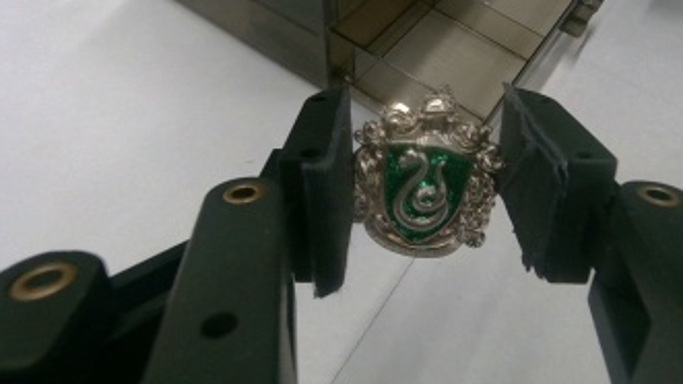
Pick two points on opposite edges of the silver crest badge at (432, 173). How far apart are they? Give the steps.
Physical span ~ 3.0 cm
Endpoints: (355, 173), (496, 173)
Span in pixels = 496 - 355 = 141 px
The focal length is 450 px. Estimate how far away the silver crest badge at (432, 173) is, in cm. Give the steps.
Distance from the camera = focal length * physical span / span in pixels = 450 * 3.0 / 141 = 9.6 cm
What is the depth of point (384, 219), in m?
0.097
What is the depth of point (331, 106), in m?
0.099
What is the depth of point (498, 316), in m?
0.166
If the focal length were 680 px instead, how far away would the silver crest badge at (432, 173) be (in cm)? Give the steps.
Distance from the camera = focal length * physical span / span in pixels = 680 * 3.0 / 141 = 14.5 cm
